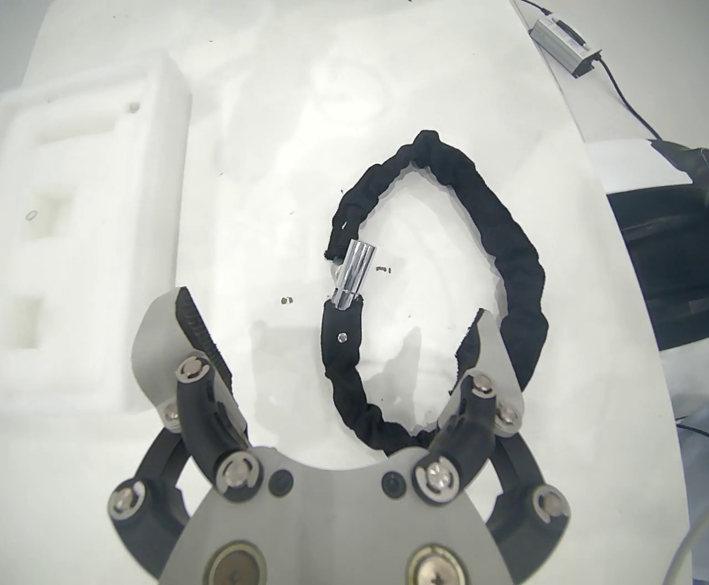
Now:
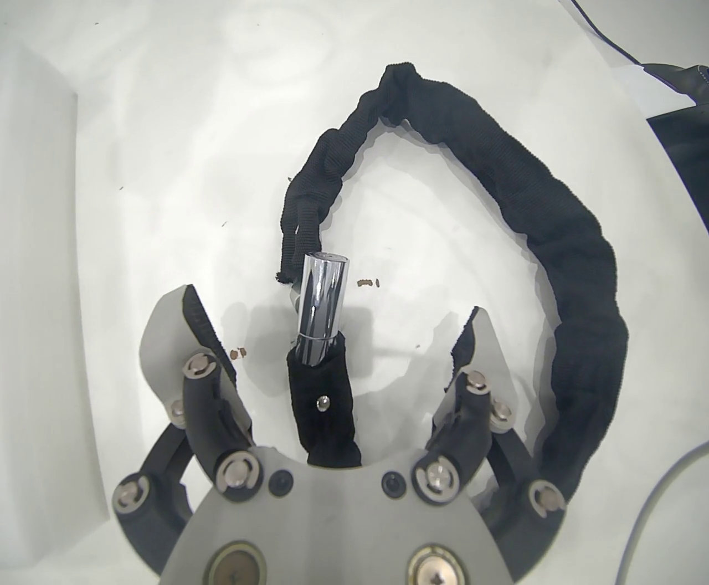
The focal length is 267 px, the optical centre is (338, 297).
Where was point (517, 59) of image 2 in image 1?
[515, 135]
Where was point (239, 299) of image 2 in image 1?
[293, 264]
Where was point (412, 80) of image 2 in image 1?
[436, 143]
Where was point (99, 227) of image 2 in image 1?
[200, 198]
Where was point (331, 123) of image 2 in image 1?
[377, 160]
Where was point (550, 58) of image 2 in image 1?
[539, 138]
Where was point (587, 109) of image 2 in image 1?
[558, 178]
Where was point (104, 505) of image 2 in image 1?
hidden
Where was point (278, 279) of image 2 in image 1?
[325, 255]
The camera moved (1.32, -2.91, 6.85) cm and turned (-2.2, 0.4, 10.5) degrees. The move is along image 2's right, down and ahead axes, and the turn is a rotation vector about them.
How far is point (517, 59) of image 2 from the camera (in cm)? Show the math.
Same point in image 1: (515, 135)
Lens distortion: too large to triangulate
Depth ≈ 16.0 cm
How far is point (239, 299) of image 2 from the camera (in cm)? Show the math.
Same point in image 1: (293, 264)
Lens distortion: small
Without the rotation = (293, 264) rotated by (2.2, -0.4, -10.5) degrees = (285, 263)
Shift in x = 285 − 239 = 46 px
Pixels from centre = 285 − 338 = -53 px
Depth = (focal length × move right − pixels from centre × move ahead) / shift = (267 × 1.32 − (-53) × 6.85) / 46 = (352.44 − (-363.05)) / 46 = 715.49 / 46 = 15.6 cm
